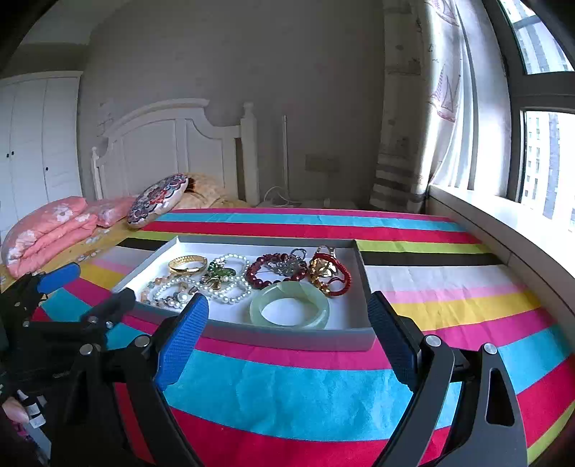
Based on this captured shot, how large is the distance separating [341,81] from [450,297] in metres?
1.16

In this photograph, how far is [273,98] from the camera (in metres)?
1.03

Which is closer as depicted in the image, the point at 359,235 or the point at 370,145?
the point at 359,235

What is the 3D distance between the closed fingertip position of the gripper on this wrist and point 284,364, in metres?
0.08

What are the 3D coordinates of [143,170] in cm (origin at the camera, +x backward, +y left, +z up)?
(-126.4, 102.7, 48.0)

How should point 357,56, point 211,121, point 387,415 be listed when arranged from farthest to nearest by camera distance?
point 211,121 → point 357,56 → point 387,415

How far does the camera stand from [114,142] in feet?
3.96

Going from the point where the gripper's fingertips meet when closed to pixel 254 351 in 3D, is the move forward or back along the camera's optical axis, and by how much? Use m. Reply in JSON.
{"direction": "forward", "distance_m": 0.051}

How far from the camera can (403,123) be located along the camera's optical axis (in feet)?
2.32

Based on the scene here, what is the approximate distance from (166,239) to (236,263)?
212mm

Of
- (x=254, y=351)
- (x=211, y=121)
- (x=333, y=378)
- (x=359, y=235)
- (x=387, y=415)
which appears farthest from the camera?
(x=211, y=121)

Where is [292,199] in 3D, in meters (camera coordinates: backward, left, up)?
(-1.206, -0.018, 0.212)

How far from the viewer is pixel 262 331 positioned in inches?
6.66

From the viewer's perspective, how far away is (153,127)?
1.13 metres

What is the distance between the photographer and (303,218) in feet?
1.64

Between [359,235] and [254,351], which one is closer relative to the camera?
[254,351]

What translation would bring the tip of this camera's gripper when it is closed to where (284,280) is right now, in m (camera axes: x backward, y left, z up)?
(-0.133, 0.007, -0.013)

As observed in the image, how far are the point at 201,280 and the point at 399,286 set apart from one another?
256 mm

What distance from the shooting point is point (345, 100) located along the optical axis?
97.7 cm

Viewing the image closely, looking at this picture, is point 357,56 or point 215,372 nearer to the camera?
point 215,372

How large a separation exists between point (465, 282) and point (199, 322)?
33.8cm

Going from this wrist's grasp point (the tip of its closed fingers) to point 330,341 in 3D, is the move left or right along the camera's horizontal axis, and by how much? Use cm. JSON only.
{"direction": "right", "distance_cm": 3.3}

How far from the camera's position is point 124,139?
46.79 inches

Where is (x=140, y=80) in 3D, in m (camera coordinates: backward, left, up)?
(-1.040, 1.098, 1.165)

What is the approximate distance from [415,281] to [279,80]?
1.19 meters

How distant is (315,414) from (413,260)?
27.7cm

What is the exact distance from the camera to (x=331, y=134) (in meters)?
1.06
